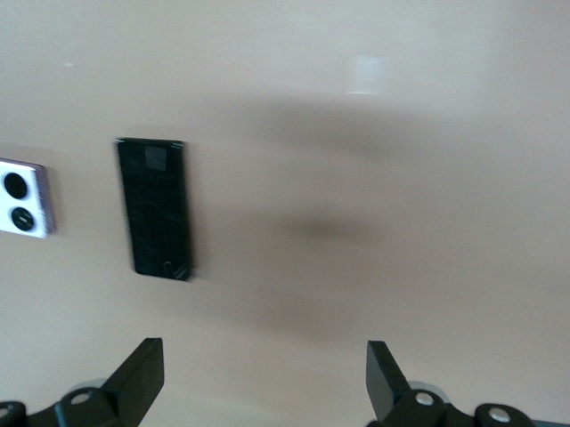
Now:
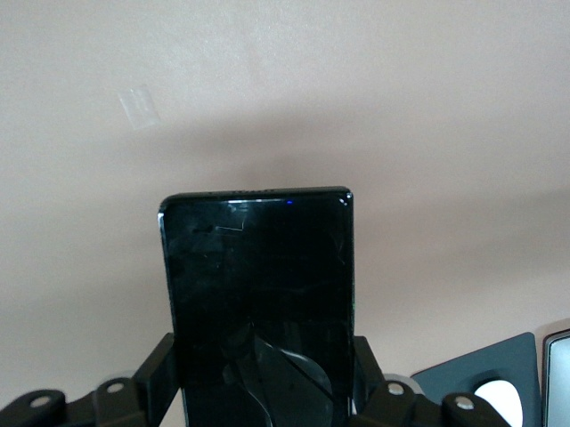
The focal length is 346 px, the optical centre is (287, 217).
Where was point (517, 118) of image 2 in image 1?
out of view
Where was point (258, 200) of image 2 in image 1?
moved
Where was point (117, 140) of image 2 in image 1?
[334, 96]
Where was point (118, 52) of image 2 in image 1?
[378, 18]
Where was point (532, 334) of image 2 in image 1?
out of view
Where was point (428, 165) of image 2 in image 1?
out of view
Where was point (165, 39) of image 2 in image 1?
[427, 21]
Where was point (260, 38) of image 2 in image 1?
[517, 50]
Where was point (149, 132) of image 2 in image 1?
[366, 99]
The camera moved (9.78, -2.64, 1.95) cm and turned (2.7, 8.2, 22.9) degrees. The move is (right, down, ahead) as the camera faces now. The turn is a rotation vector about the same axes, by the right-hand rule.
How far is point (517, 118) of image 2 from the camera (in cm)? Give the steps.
In image 1: out of view, so can't triangulate
Depth by eye ≈ 31.5 cm
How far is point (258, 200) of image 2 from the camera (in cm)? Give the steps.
In image 1: it moved, so can't triangulate
Depth by eye ≈ 12.7 cm
